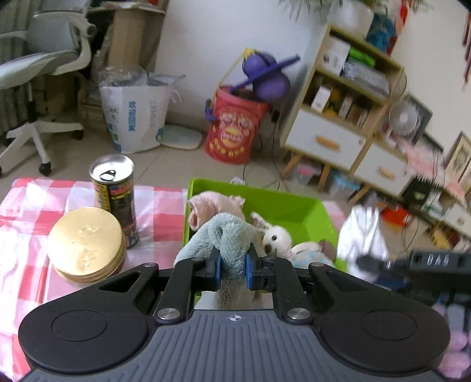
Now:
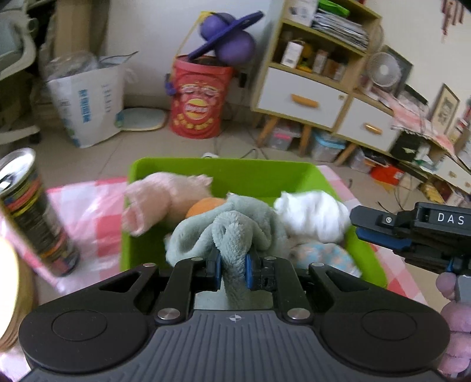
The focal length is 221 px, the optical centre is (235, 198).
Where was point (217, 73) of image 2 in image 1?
[254, 108]
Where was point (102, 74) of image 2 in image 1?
[151, 90]
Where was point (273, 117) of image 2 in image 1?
[298, 154]
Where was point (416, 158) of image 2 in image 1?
[425, 204]
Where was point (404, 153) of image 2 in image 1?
[414, 199]
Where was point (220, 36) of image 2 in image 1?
[260, 75]
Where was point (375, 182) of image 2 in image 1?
[385, 223]
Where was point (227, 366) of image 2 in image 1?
on the gripper
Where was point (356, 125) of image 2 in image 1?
[371, 169]
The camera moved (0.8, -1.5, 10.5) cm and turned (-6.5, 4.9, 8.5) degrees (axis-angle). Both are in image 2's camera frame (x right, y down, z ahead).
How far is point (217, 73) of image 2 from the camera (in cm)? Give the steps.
Match in image 1: (254, 108)
Lens distortion: too large to triangulate
Depth ≈ 75.1 cm
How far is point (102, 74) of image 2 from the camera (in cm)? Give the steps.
Match in image 1: (151, 90)
Lens distortion: too large to triangulate
Depth ≈ 62.3 cm
